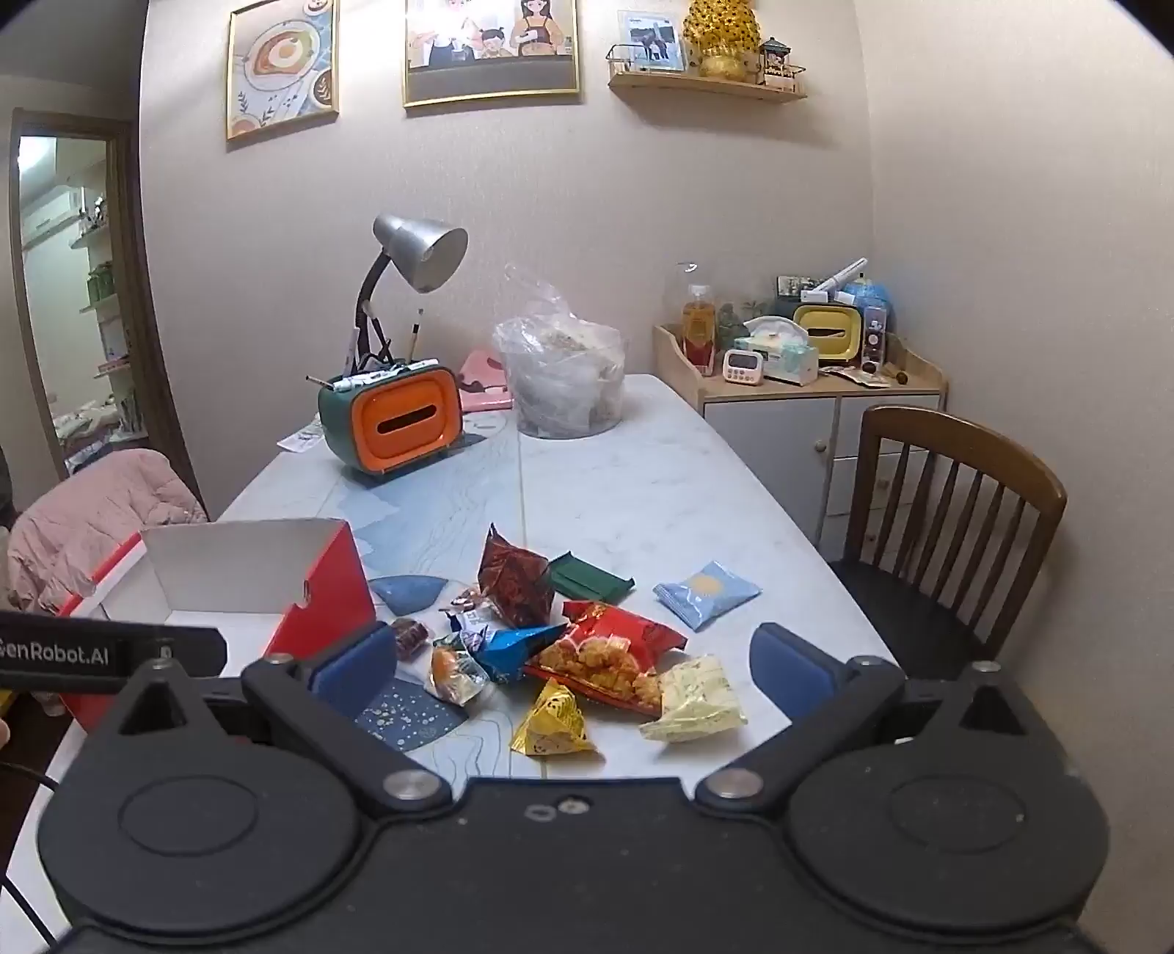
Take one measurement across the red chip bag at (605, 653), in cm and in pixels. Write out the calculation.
Physical span ≈ 6.7 cm
Edge pixels: (590, 696), (622, 610)
Span in pixels = √((622 − 590)² + (696 − 610)²) = 92 px
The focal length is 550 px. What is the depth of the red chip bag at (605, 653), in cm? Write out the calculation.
Depth = focal length × physical span / span in pixels = 550 × 6.7 / 92 = 40.1 cm
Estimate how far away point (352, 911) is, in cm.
3.6
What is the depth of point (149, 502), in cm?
94.0
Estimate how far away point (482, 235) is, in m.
1.074
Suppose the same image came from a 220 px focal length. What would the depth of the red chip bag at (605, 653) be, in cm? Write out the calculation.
Depth = focal length × physical span / span in pixels = 220 × 6.7 / 92 = 16.0 cm
